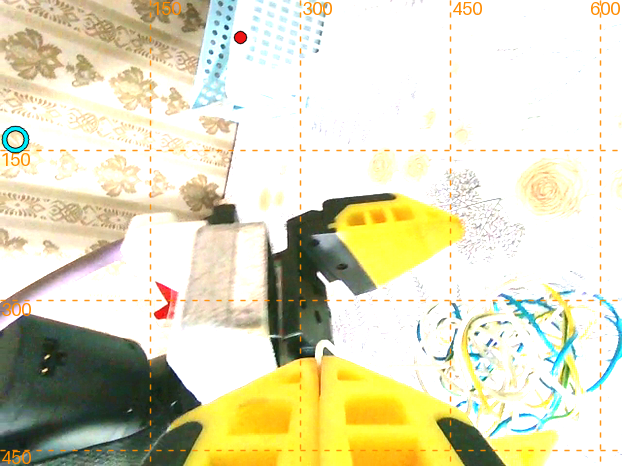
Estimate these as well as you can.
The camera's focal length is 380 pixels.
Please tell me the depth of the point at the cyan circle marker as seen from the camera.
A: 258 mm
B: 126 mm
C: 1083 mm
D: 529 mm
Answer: D: 529 mm
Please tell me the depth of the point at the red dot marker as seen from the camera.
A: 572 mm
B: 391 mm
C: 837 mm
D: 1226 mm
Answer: B: 391 mm
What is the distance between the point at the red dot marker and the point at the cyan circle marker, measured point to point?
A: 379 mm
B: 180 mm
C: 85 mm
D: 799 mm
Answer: A: 379 mm
